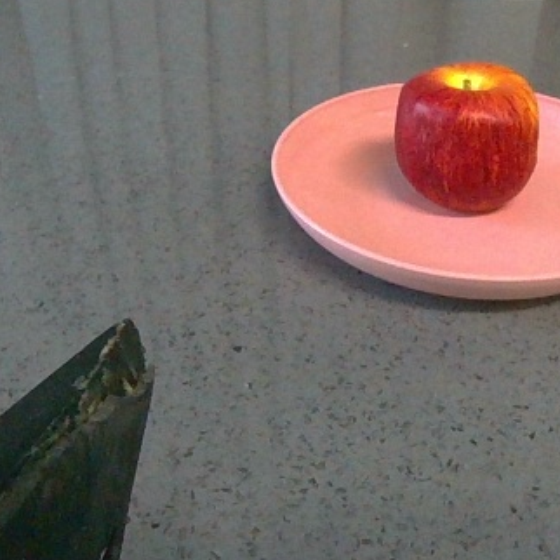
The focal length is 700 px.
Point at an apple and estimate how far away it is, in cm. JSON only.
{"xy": [466, 117], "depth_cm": 30.8}
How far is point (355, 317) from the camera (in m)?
0.281
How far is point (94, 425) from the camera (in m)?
0.081
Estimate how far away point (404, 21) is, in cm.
64.6
